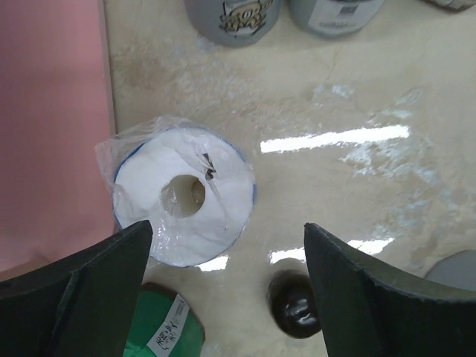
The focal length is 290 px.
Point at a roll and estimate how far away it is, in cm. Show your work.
Position in the image: (186, 180)
Endpoints: (136, 147), (235, 241)
Apparent span = sqrt((235 - 136)^2 + (241 - 147)^2) = 137 px
Real span: about 10.4 cm
Depth = focal length * real span / apparent span = 290 * 10.4 / 137 = 22.0 cm
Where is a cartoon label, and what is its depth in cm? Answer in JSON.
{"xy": [243, 18], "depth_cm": 27.0}
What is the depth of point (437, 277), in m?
0.308
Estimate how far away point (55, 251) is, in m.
0.308
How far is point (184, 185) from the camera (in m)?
0.238
